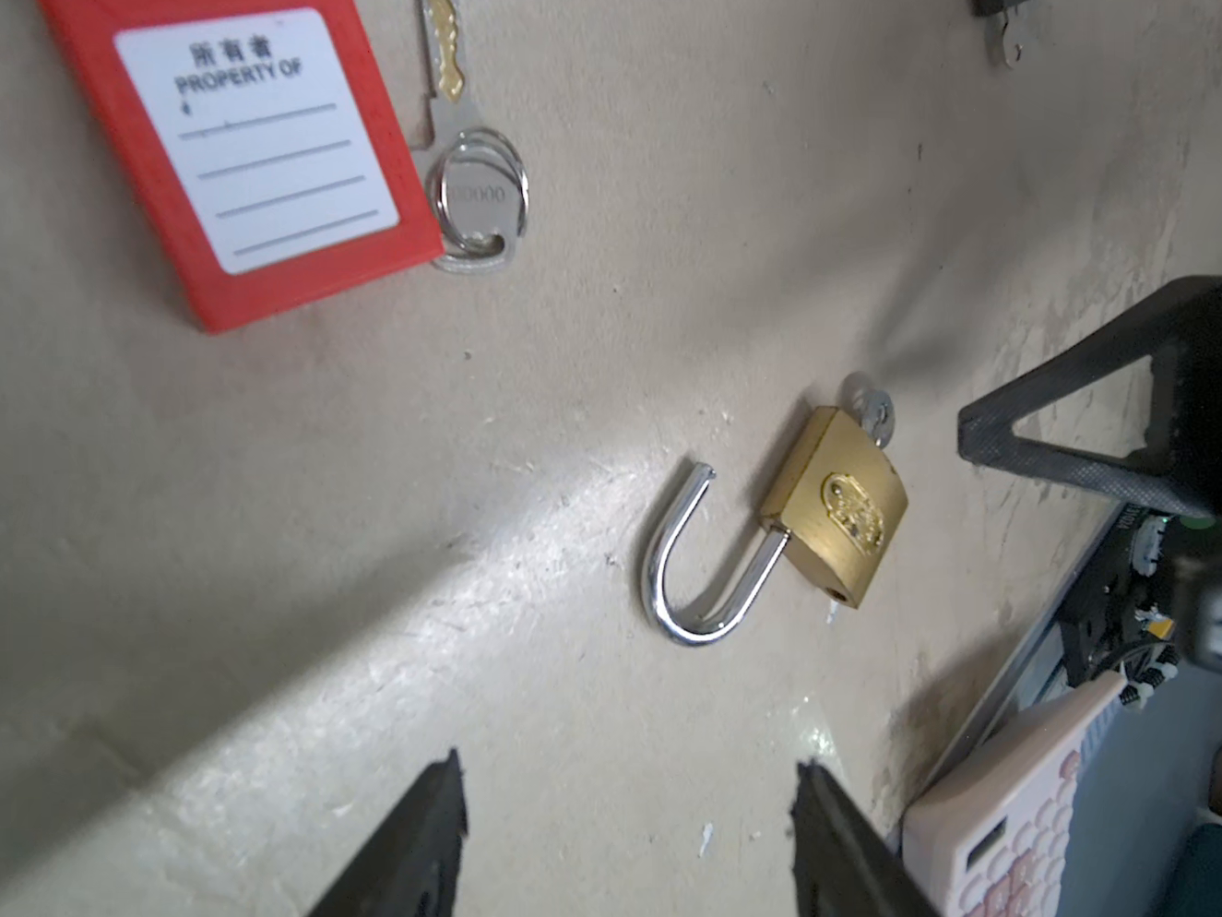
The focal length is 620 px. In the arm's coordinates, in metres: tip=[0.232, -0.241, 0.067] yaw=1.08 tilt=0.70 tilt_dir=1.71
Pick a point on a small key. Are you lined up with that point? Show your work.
Small key: at (468, 164)
Going straight down, the gripper lands at: (481, 672)
Offset right in the picture ≈ -0.003 m
Offset up in the picture ≈ 0.101 m
Picture right, in the arm's axes = (cos(yaw), sin(yaw)) = (cos(1.08), sin(1.08)) = (0.471, 0.882)
Picture up, in the arm's axes = (-sin(yaw), cos(yaw)) = (-0.882, 0.471)
Move = offset right * picture right + offset up * picture up = -0.003 * (0.471, 0.882) + 0.101 * (-0.882, 0.471) = (-0.090, 0.045) m
Target = tip + move = (0.232, -0.241) + (-0.090, 0.045) = (0.142, -0.196) m
Length of the move = sqrt((-0.090)^2 + 0.045^2) = 0.101 m
Lined up (within 0.02 m)? 0.101 >= 0.02, so no
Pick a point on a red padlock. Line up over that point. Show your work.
Red padlock: at (216, 49)
Going straight down, the gripper lands at: (481, 672)
Offset right in the picture ≈ -0.046 m
Offset up in the picture ≈ 0.103 m
Picture right, in the arm's axes = (cos(yaw), sin(yaw)) = (cos(1.08), sin(1.08)) = (0.471, 0.882)
Picture up, in the arm's axes = (-sin(yaw), cos(yaw)) = (-0.882, 0.471)
Move = offset right * picture right + offset up * picture up = -0.046 * (0.471, 0.882) + 0.103 * (-0.882, 0.471) = (-0.113, 0.008) m
Target = tip + move = (0.232, -0.241) + (-0.113, 0.008) = (0.119, -0.233) m
Length of the move = sqrt((-0.113)^2 + 0.008^2) = 0.113 m
Lined up before moving (within 0.02 m)? 0.113 >= 0.02, so no
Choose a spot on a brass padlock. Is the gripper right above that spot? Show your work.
Brass padlock: at (837, 499)
Going straight down, the gripper lands at: (481, 672)
Offset right in the picture ≈ 0.108 m
Offset up in the picture ≈ 0.029 m
Picture right, in the arm's axes = (cos(yaw), sin(yaw)) = (cos(1.08), sin(1.08)) = (0.471, 0.882)
Picture up, in the arm's axes = (-sin(yaw), cos(yaw)) = (-0.882, 0.471)
Move = offset right * picture right + offset up * picture up = 0.108 * (0.471, 0.882) + 0.029 * (-0.882, 0.471) = (0.025, 0.109) m
Target = tip + move = (0.232, -0.241) + (0.025, 0.109) = (0.257, -0.132) m
Length of the move = sqrt(0.025^2 + 0.109^2) = 0.112 m
Lined up (within 0.02 m)? 0.112 >= 0.02, so no
